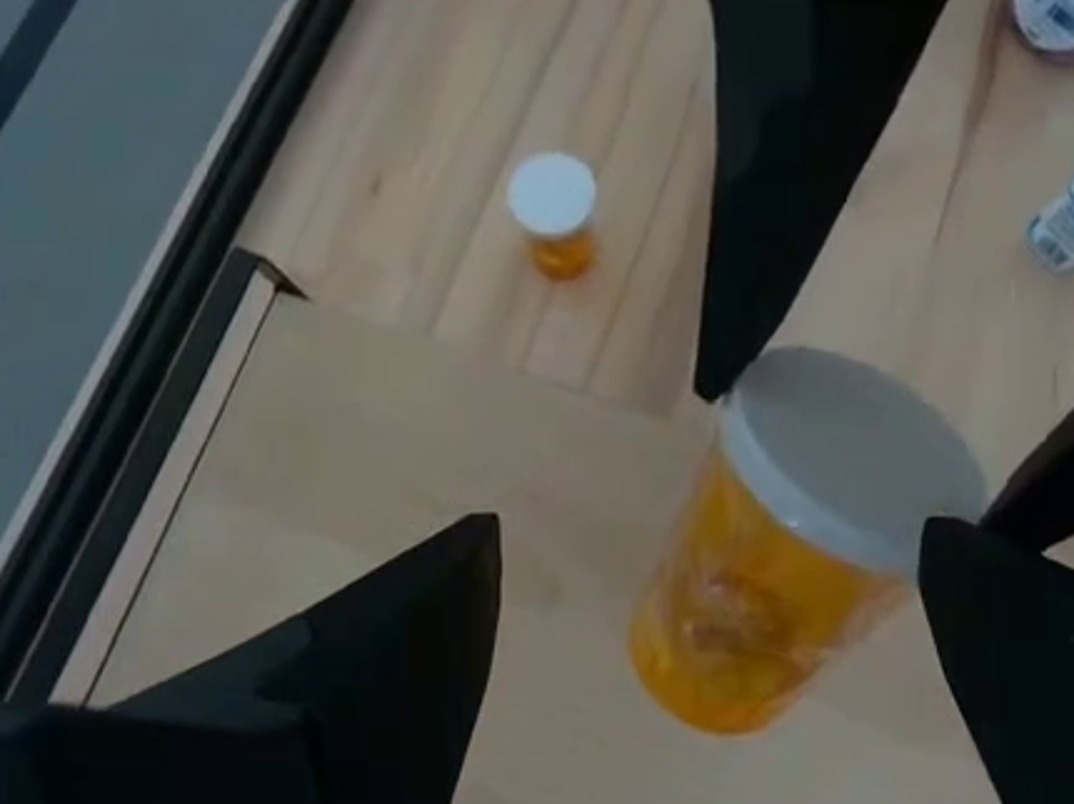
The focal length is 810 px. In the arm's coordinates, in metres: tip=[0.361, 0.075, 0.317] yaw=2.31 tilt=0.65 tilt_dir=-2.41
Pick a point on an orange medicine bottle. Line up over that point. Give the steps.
Orange medicine bottle: pixel (778, 575)
Where the gripper would land: (710, 584)
Error right in the image ≈ 0.010 m
Error up in the image ≈ 0.000 m
Image right, in the arm's axes = (cos(yaw), sin(yaw)) = (cos(2.31), sin(2.31)) = (-0.674, 0.739)
Image up, in the arm's axes = (-sin(yaw), cos(yaw)) = (-0.739, -0.674)
Move = error right * image right + error up * image up = 0.010 * (-0.674, 0.739) + 0.000 * (-0.739, -0.674) = (-0.007, 0.007) m
Target = tip + move = (0.361, 0.075) + (-0.007, 0.007) = (0.354, 0.082) m
Length of the move = sqrt((-0.007)^2 + 0.007^2) = 0.010 m
Lined up before the move (within 0.02 m)? 0.010 < 0.02, so yes
